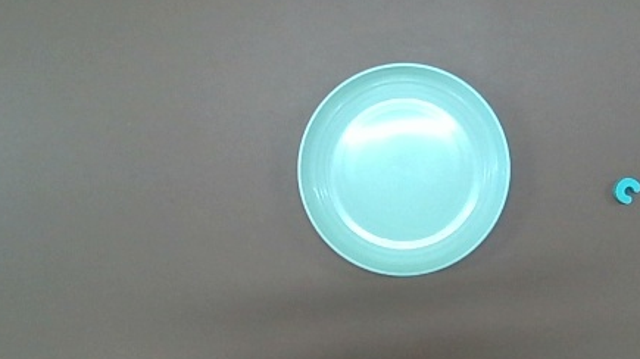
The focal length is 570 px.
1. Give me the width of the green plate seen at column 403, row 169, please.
20.1 centimetres.
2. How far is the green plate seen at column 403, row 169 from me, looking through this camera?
55.1 centimetres.
